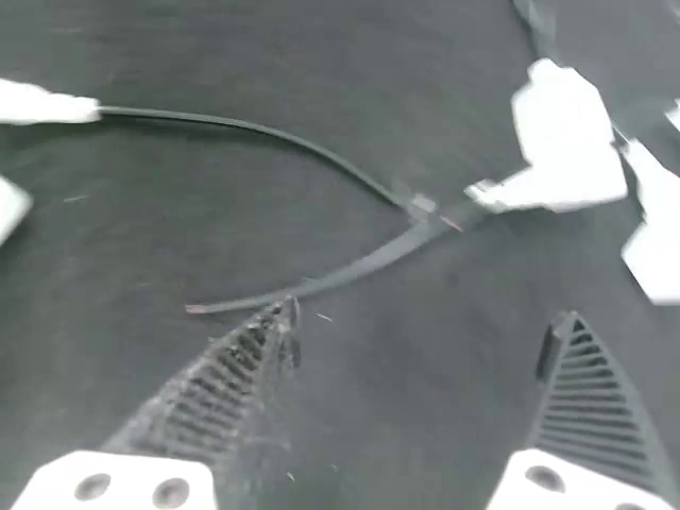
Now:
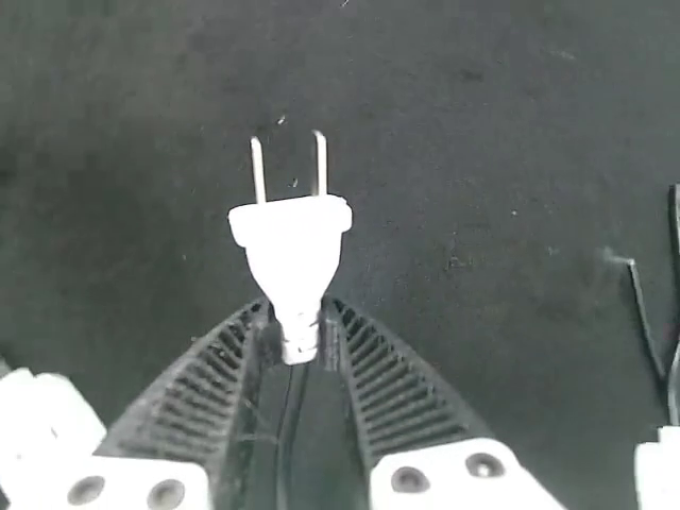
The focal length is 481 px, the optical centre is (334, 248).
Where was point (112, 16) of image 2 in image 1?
out of view
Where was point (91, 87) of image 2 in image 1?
out of view
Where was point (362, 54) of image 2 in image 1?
out of view
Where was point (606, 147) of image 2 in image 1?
out of view
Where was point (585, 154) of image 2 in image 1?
out of view
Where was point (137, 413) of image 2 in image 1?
on the gripper
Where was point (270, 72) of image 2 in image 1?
out of view
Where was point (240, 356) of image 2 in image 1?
on the gripper
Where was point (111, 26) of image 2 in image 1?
out of view
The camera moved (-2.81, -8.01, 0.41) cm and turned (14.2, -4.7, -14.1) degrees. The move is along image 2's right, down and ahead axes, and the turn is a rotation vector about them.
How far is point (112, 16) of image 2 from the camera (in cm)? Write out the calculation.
Match in image 1: out of view, so can't triangulate
Estimated depth ≈ 21.8 cm
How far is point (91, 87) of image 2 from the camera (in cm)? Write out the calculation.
Match in image 1: out of view, so can't triangulate
Estimated depth ≈ 20.8 cm
